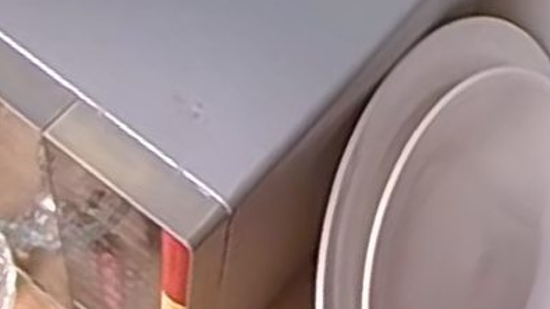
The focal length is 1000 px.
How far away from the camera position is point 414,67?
65.7 cm

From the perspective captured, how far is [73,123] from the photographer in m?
0.498

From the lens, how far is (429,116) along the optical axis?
60.8 cm

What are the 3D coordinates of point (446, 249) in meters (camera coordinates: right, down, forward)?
(0.111, 0.062, 0.657)

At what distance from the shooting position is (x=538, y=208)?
0.723m

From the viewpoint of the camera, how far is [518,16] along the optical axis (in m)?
0.703

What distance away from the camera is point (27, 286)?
743 mm

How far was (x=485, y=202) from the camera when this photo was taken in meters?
0.677

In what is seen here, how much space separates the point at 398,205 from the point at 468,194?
86 millimetres

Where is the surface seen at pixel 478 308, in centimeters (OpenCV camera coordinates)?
(13.9, 10.6, 69.9)

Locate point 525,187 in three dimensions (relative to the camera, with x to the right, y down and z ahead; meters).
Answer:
(0.173, 0.023, 0.706)

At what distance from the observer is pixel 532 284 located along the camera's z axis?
2.416 ft

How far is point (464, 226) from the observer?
0.667 meters
